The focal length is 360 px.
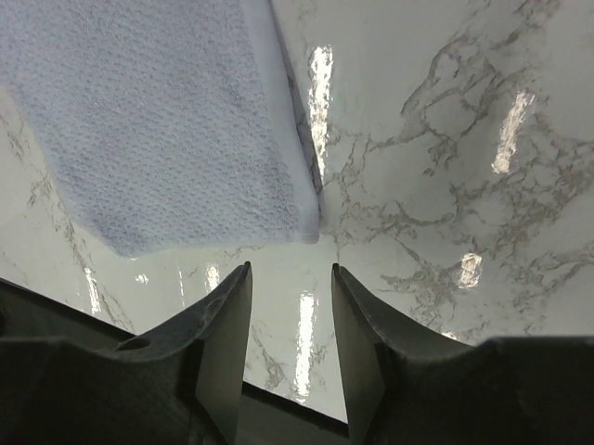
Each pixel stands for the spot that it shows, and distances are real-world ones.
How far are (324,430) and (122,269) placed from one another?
17.6 cm

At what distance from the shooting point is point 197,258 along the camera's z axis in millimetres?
221

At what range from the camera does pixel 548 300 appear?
14.7 centimetres

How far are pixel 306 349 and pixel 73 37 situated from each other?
21.4cm

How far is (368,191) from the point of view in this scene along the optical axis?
0.527ft

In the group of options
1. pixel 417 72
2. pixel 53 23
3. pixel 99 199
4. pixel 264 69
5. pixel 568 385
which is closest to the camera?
pixel 568 385

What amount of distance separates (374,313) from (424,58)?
9.6 centimetres

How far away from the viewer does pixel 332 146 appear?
15.9cm

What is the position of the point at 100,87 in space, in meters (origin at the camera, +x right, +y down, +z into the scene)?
(-0.107, -0.075, 0.198)

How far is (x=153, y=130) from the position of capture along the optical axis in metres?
0.196

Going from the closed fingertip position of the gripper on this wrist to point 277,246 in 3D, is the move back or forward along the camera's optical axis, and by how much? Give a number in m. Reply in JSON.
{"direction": "forward", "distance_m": 0.044}

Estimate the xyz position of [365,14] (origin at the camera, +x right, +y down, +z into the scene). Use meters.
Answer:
(0.026, -0.078, 0.134)

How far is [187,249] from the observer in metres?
0.221

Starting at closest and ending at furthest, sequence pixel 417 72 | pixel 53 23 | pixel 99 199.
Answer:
pixel 417 72
pixel 53 23
pixel 99 199

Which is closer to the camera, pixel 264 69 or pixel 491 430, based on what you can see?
pixel 491 430

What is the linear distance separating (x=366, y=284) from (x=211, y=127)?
0.110 m

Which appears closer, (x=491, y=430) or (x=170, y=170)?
(x=491, y=430)

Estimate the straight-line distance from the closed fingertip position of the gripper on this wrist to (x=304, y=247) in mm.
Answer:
39

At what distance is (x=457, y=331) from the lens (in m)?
0.170

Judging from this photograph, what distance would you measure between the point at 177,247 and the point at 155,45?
113 mm

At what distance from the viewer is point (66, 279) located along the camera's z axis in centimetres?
29.3

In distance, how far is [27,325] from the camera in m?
0.348

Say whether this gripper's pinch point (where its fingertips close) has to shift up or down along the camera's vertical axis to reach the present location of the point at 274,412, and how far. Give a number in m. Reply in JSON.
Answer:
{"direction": "down", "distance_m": 0.108}

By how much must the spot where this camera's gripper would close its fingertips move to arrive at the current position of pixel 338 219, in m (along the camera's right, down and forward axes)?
(0.022, -0.023, 0.023)

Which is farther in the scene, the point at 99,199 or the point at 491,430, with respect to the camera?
the point at 99,199

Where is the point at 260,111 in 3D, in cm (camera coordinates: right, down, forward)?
(-1.6, -5.1, 16.6)

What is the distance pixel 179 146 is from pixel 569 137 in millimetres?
172
